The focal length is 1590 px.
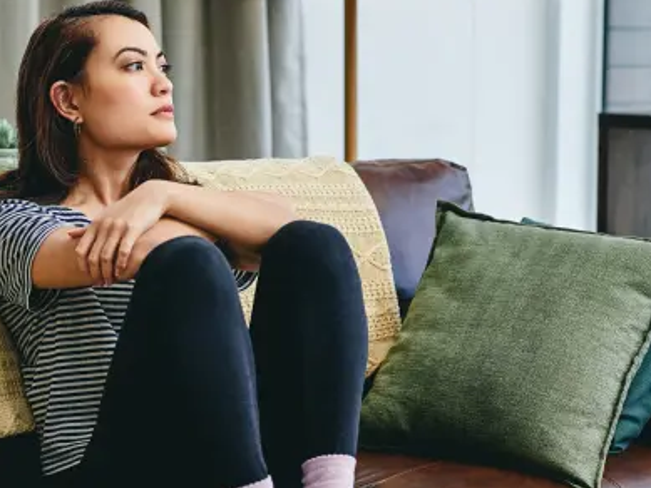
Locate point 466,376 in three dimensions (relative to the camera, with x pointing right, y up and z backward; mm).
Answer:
(201, -190, -2285)

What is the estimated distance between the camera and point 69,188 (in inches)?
88.3

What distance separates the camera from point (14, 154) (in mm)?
2558

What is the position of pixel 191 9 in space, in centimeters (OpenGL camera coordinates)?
(-28, 50, -337)

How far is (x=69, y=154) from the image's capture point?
7.40 ft

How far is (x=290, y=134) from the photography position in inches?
139

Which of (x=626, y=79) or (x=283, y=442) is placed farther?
(x=626, y=79)

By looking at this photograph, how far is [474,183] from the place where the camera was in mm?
4181

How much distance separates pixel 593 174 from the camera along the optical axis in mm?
4348

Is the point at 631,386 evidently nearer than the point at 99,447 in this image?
No

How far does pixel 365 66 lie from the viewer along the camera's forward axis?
389 centimetres

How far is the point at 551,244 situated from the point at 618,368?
0.77ft

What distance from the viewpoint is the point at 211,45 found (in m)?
3.46

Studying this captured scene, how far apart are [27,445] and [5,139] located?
61 cm

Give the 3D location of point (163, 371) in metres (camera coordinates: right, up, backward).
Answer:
(-0.19, -0.15, -1.85)

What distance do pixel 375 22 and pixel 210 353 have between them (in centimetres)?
217

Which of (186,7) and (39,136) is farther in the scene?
(186,7)

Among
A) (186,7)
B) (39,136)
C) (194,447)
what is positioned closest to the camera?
(194,447)

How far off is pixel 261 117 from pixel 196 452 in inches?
65.3

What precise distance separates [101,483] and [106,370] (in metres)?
0.17

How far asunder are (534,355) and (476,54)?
1.96m

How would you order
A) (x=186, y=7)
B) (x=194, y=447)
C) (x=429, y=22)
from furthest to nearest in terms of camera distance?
(x=429, y=22) → (x=186, y=7) → (x=194, y=447)

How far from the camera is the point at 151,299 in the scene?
1852 millimetres
